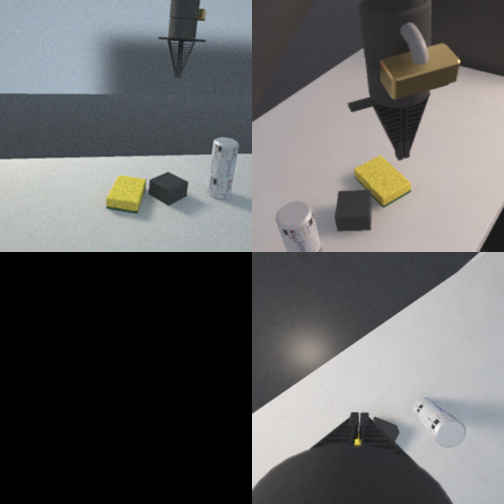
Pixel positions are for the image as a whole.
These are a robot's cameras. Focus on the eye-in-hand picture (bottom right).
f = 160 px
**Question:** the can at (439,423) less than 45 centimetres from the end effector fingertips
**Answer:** Yes

